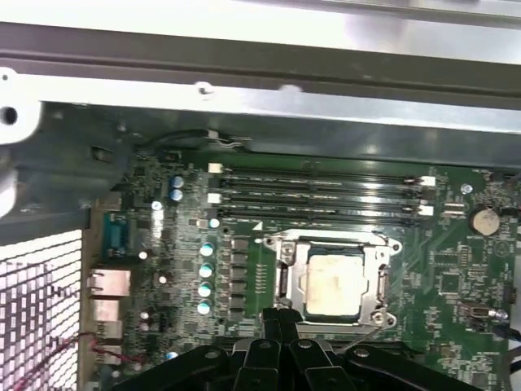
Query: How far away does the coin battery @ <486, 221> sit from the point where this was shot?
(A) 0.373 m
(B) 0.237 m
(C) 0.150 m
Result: (B)
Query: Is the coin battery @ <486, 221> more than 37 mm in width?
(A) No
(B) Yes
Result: (A)
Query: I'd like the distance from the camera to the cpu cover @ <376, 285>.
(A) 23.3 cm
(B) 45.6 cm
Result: (A)
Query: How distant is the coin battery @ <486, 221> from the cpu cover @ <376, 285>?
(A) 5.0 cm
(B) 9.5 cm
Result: (B)
